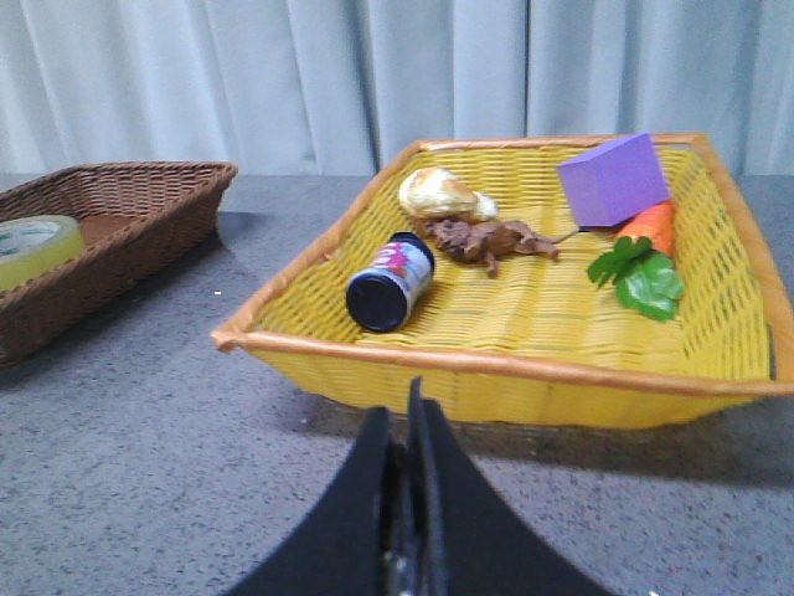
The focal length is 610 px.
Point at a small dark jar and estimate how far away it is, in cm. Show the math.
Pixel: (390, 283)
Edges: (371, 263), (415, 306)
Size in the image = sqrt((415 - 371)^2 + (306 - 263)^2) = 62 px
Actual size ≈ 4.3 cm
Distance from the camera = focal length * actual size / size in the image = 610 * 4.3 / 62 = 42.3 cm
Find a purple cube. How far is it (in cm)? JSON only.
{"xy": [613, 179], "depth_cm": 50.6}
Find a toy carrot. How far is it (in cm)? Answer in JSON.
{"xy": [645, 242], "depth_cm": 44.0}
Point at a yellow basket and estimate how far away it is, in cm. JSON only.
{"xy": [521, 371], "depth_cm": 28.4}
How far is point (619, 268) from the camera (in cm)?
45.1
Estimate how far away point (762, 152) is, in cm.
67.8
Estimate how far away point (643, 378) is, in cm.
27.2
